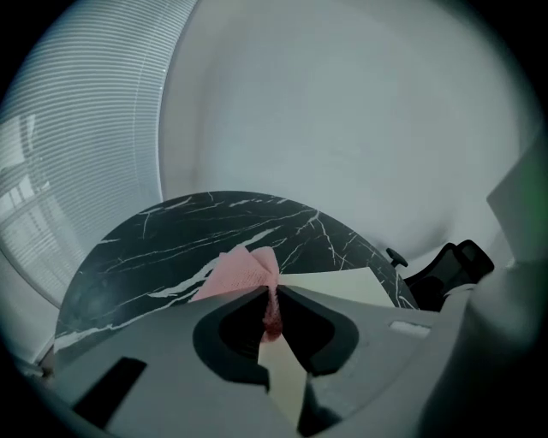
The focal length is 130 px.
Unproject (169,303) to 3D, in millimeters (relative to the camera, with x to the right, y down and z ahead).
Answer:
(-140, 113, 128)

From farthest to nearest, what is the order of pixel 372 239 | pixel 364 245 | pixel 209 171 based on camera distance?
pixel 209 171, pixel 372 239, pixel 364 245

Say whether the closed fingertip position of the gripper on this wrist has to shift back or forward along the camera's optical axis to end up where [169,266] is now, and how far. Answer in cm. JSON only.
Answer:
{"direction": "forward", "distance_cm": 6.0}

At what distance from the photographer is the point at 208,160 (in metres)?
0.864

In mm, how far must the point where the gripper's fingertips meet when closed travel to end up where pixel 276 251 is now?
163

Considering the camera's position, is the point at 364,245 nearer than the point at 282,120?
Yes

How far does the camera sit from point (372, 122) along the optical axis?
467 mm

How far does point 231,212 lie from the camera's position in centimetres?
33.9

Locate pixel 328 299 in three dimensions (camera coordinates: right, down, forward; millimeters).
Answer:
(36, 53, 73)

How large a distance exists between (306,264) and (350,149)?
0.650 m

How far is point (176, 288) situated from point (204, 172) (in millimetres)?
1002

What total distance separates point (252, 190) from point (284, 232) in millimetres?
606

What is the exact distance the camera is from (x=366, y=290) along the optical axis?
164mm

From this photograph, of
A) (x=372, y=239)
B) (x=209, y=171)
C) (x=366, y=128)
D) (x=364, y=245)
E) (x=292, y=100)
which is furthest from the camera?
(x=209, y=171)

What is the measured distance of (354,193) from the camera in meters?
0.661

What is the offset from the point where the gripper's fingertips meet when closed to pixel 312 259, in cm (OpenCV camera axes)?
(7.9, 3.7, 16.9)

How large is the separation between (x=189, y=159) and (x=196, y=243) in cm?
96.6

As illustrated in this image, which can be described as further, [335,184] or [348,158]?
[335,184]

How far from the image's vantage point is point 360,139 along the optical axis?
1.740 ft

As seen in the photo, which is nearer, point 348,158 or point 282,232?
point 282,232

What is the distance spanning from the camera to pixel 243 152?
762mm

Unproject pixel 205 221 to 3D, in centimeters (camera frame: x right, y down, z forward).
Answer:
(-16.0, 0.3, 28.3)

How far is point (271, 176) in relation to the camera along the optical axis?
30.68 inches

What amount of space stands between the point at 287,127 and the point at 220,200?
0.570 metres

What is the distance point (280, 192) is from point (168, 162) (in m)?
0.826

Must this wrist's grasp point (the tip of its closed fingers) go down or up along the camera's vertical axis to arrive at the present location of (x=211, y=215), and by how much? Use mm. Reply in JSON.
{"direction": "up", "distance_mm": 65}

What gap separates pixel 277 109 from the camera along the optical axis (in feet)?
1.933
